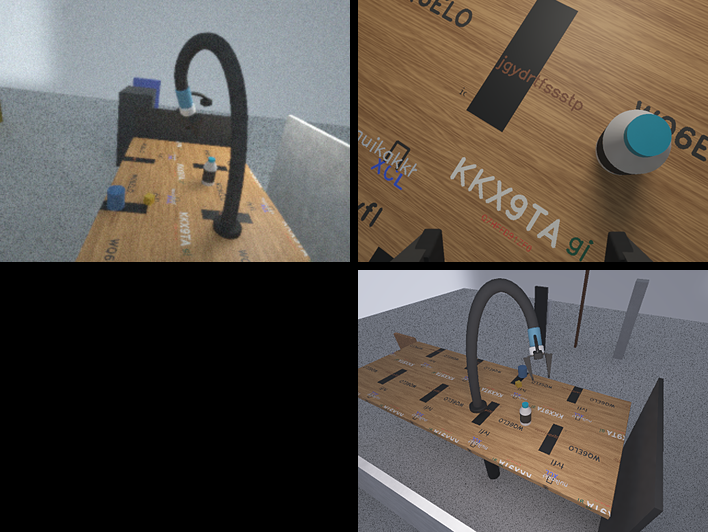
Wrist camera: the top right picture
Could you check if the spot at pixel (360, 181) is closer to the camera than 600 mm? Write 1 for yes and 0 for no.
1
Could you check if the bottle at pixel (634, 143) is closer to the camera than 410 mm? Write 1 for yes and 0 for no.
1
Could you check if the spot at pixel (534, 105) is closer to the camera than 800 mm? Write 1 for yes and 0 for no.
1
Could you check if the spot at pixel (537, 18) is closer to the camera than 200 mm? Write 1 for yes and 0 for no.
0
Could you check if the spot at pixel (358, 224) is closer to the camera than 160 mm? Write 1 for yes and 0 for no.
0
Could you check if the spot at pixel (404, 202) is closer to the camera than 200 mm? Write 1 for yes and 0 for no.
0
